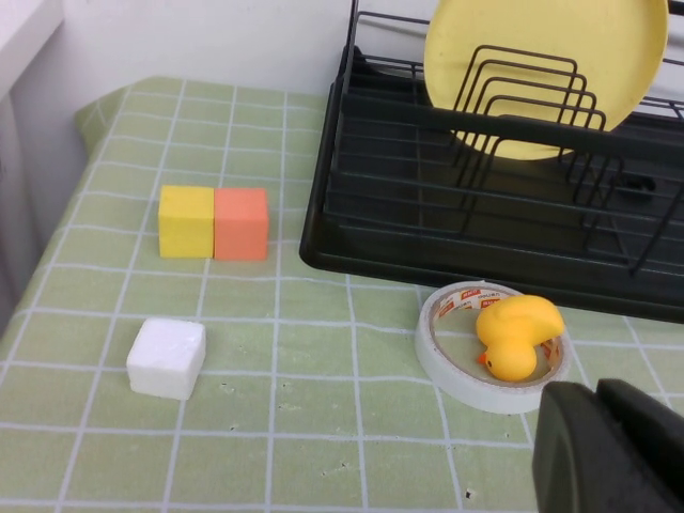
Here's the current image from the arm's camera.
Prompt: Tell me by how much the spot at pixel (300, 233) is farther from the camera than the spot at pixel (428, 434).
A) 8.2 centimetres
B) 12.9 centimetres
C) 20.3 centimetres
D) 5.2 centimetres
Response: B

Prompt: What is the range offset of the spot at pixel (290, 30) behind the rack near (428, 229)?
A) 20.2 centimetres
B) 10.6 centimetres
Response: A

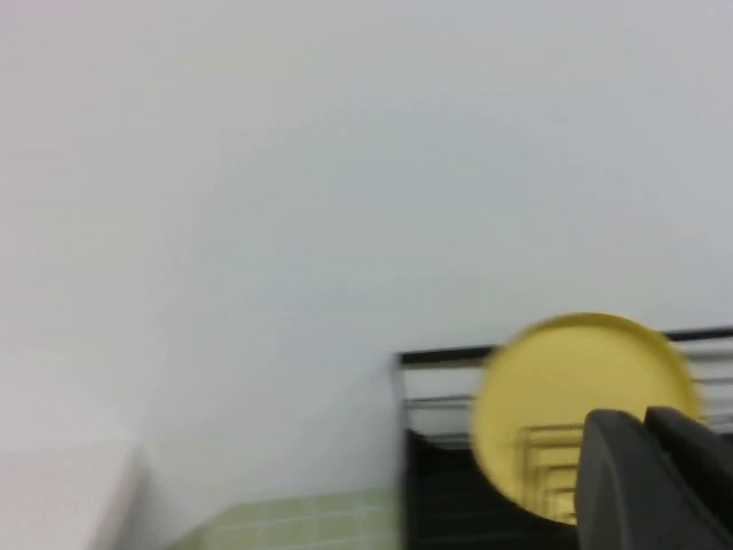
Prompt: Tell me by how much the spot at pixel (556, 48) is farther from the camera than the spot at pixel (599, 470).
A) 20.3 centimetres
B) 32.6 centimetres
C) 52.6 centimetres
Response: C

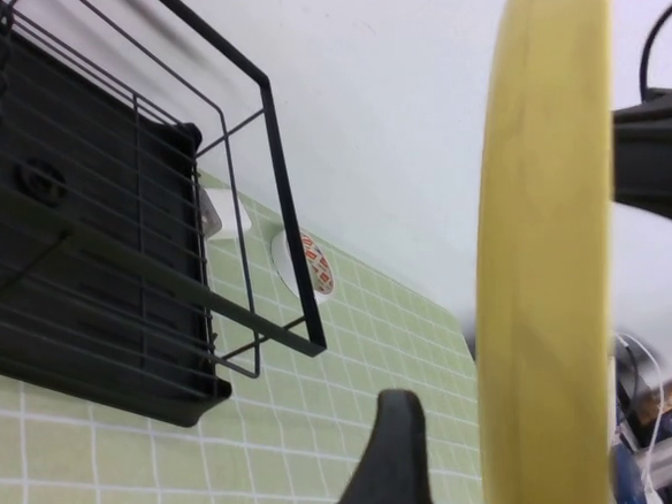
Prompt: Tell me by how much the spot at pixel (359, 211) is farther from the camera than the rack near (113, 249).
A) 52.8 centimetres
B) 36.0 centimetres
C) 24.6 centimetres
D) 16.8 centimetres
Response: A

